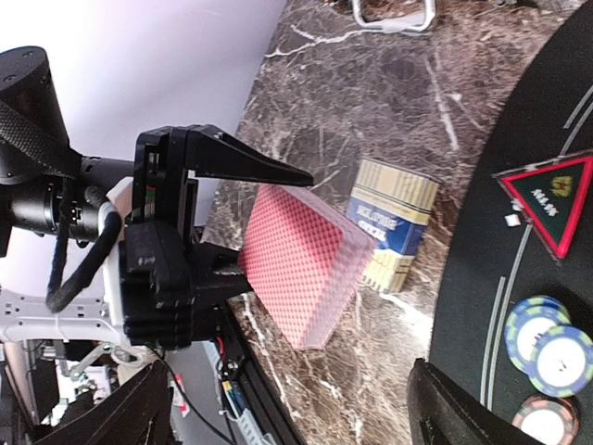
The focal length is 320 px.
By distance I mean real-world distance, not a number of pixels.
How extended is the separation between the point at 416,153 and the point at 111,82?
448mm

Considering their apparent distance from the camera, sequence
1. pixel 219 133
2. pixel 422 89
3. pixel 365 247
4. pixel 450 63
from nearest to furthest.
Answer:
pixel 365 247
pixel 219 133
pixel 450 63
pixel 422 89

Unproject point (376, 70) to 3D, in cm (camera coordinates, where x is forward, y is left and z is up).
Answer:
(26.6, -8.3, 14.2)

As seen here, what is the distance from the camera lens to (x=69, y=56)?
14.02 inches

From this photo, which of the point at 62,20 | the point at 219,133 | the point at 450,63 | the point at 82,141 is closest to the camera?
the point at 219,133

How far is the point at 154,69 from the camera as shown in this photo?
0.430m

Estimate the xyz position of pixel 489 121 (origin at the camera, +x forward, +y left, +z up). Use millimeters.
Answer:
(178, -137, 69)

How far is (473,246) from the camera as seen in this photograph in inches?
7.17

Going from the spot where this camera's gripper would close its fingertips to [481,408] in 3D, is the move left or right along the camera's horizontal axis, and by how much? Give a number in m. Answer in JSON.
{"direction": "right", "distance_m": 0.048}

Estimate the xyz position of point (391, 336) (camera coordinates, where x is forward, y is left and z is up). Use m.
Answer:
(0.230, -0.081, -0.088)

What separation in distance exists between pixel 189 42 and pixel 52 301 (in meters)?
0.467

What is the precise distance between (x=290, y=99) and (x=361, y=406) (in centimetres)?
35.2

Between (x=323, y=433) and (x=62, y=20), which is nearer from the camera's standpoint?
(x=323, y=433)

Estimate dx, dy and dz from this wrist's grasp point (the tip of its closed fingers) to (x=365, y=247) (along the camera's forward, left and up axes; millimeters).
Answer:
(40, -33, 42)

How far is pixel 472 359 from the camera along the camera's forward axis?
0.561ft

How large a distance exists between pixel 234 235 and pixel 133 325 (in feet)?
1.237

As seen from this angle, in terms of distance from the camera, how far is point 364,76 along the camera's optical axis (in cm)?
27.9

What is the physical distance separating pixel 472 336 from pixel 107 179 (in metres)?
0.244

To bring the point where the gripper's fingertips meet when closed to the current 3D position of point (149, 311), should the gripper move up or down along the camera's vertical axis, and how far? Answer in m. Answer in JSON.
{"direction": "up", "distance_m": 0.024}

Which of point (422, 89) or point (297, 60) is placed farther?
point (297, 60)

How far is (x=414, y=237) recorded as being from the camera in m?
0.213

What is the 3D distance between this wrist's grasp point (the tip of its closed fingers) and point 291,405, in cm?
27.3

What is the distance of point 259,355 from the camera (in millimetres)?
381

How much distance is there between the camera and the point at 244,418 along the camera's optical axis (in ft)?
1.292

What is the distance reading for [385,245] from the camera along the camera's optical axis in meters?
0.223

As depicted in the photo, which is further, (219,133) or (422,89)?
(422,89)

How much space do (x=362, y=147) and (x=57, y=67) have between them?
0.460 m
